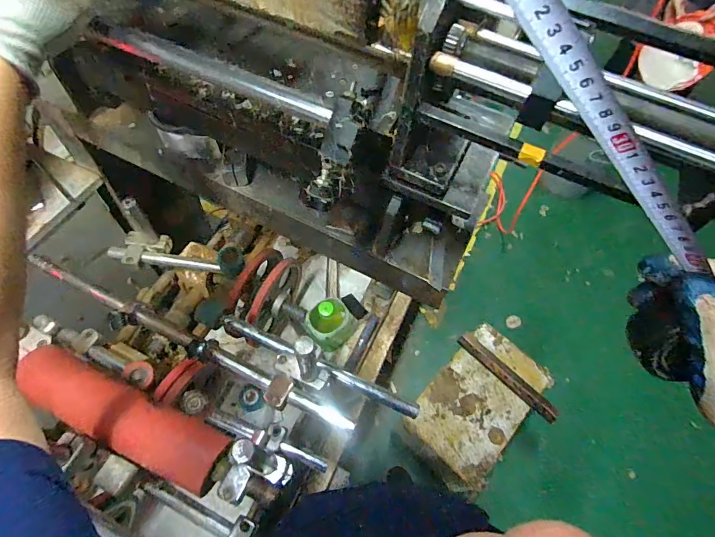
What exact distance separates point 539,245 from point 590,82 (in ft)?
6.051

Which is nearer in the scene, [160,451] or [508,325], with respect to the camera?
[160,451]

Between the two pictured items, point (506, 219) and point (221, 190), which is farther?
point (506, 219)

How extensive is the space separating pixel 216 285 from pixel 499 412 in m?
0.991

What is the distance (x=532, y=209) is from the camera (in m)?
1.879

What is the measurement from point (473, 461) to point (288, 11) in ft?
4.262

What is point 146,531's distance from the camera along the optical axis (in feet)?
2.509

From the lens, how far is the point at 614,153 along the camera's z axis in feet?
0.695

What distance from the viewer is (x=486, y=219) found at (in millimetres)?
2028

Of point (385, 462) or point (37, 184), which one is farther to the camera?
point (385, 462)

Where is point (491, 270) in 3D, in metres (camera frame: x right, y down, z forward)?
(0.623, 0.011, 1.876)

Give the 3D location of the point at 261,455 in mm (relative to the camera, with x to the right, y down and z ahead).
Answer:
(-132, 256, 552)

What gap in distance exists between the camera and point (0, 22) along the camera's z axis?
275mm

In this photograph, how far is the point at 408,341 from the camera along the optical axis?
5.526 feet

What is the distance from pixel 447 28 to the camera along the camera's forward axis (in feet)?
0.986

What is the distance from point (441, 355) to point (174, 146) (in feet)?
4.599

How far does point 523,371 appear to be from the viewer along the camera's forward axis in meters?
1.415

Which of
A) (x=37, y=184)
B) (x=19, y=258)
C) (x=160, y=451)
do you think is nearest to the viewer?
(x=19, y=258)

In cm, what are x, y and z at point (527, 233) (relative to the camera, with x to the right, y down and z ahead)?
(81.2, -16.6, 192.2)

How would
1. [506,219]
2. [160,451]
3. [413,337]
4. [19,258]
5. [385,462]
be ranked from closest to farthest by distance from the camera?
1. [19,258]
2. [160,451]
3. [385,462]
4. [413,337]
5. [506,219]

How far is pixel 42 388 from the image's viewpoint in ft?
1.808

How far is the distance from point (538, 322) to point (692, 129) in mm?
1647

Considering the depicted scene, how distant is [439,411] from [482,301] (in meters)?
0.675
